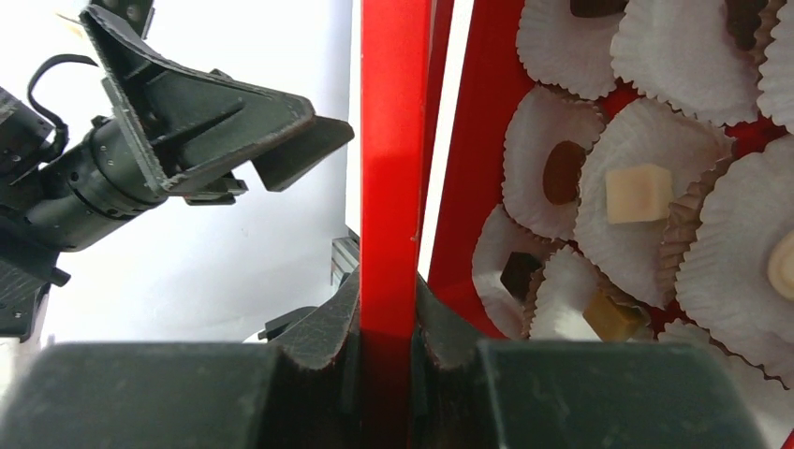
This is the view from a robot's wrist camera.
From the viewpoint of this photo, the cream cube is 0.214 metres away.
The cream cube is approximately 0.033 metres in width.
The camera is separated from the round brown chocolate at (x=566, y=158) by 0.264 metres.
